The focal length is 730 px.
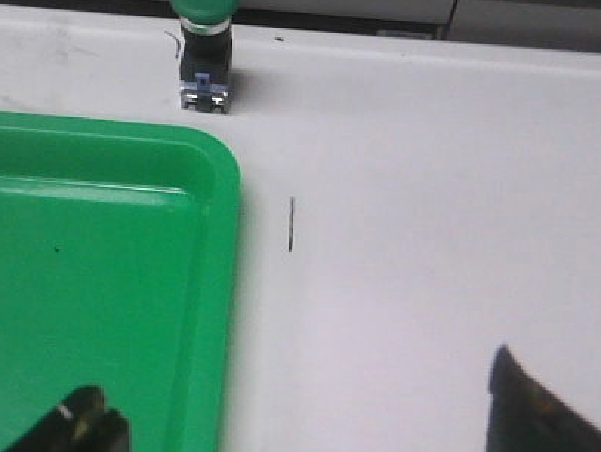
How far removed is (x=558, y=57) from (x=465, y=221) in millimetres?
171

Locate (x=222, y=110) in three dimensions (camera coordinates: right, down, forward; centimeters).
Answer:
(-4.9, -7.2, 45.5)

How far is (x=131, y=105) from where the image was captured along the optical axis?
453mm

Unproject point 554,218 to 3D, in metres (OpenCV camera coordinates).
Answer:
(0.149, -0.004, 0.433)

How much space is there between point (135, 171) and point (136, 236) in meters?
0.039

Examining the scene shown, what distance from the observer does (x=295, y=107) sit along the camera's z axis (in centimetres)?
46.8

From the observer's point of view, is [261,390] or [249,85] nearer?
[261,390]

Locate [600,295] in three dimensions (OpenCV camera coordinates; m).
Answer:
(0.164, 0.038, 0.404)

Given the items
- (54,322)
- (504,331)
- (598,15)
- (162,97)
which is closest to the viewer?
(54,322)

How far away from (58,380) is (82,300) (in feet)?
0.143

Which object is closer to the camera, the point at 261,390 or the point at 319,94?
the point at 261,390

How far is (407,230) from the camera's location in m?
0.418

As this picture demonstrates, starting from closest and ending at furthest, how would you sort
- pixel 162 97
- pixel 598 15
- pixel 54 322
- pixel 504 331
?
pixel 54 322 < pixel 504 331 < pixel 162 97 < pixel 598 15

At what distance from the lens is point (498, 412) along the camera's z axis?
0.354 ft

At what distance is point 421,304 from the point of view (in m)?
0.390

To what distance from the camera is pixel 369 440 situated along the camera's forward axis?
0.342m

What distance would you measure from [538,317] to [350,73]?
0.204 metres

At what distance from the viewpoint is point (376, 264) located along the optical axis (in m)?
0.402

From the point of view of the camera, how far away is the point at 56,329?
1.175 feet

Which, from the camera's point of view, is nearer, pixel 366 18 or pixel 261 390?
pixel 261 390

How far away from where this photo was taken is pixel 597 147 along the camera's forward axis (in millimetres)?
471

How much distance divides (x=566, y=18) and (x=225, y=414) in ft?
1.167

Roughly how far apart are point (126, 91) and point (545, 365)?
295mm
